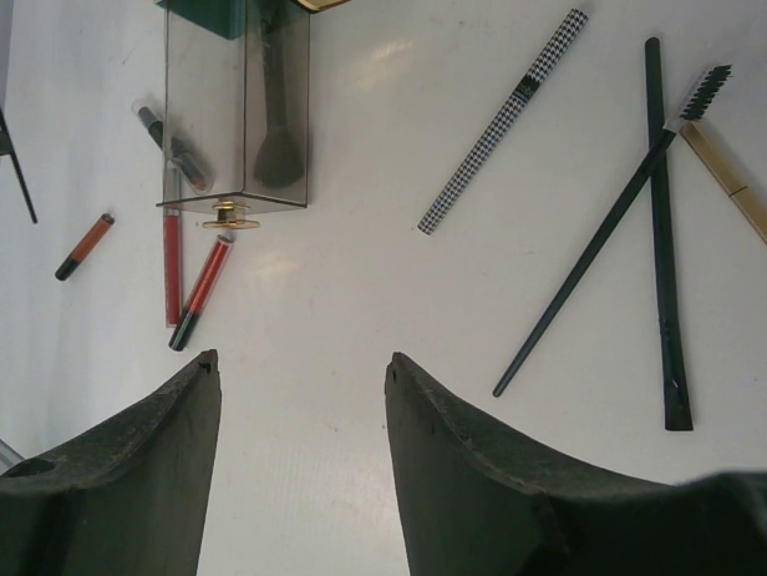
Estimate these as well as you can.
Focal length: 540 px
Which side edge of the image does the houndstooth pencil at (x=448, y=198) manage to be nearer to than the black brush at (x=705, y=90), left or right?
left

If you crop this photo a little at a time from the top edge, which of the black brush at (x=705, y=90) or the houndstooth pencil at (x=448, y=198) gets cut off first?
the black brush

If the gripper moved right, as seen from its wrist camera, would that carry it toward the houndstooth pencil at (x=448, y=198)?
yes

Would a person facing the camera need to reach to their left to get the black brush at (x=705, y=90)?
yes

